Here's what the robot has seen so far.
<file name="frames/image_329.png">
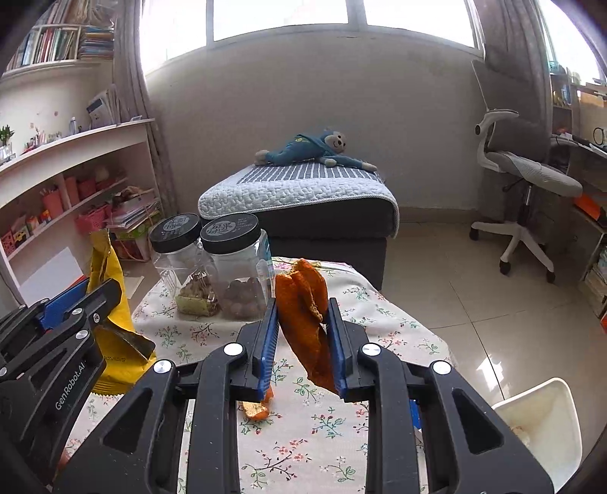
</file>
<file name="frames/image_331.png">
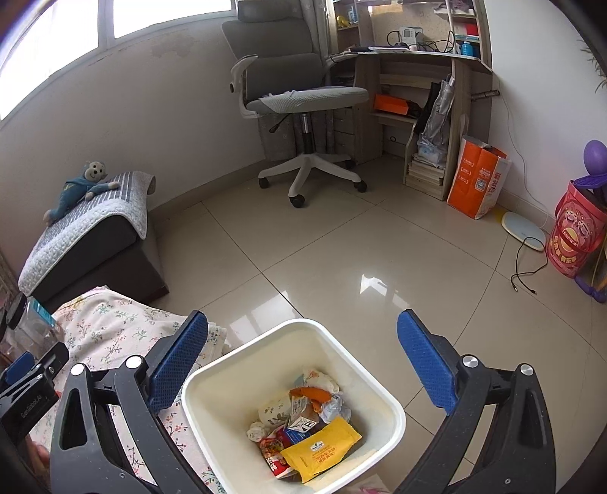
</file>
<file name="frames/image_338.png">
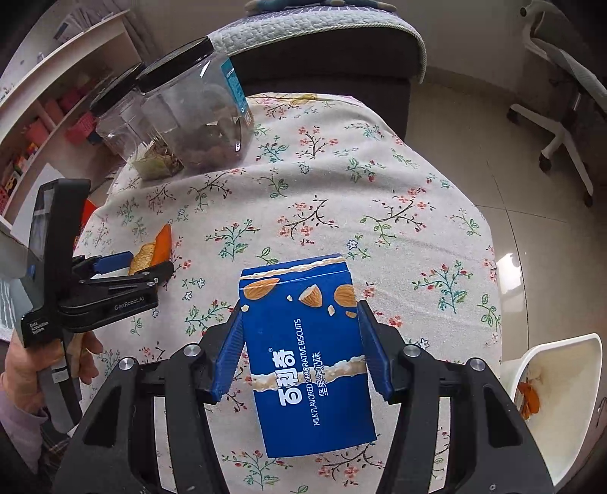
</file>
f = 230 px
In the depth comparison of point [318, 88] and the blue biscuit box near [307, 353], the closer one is the blue biscuit box near [307, 353].
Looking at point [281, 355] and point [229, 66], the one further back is point [229, 66].
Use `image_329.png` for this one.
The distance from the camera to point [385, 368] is 6.6 cm.
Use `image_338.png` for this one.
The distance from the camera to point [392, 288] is 17.4 cm.
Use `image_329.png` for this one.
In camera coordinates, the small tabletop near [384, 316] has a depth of 37.8 cm.
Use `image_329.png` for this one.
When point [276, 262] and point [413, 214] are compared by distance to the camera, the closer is point [276, 262].
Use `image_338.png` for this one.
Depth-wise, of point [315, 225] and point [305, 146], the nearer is point [315, 225].
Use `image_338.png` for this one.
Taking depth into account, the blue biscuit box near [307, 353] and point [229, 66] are 28.6 cm apart.
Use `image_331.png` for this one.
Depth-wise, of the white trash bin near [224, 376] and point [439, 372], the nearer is point [439, 372].
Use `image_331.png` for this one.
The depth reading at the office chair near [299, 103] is 70.9 cm.
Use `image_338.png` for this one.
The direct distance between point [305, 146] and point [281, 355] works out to 23.3 cm.
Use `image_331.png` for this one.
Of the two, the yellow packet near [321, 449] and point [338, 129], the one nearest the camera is the yellow packet near [321, 449].
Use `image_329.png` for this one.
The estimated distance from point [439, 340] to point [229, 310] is 34.9 cm.
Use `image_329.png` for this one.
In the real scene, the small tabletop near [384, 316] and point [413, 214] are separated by 100.3 cm, point to point.
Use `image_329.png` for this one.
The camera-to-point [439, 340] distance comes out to 30.6 cm.
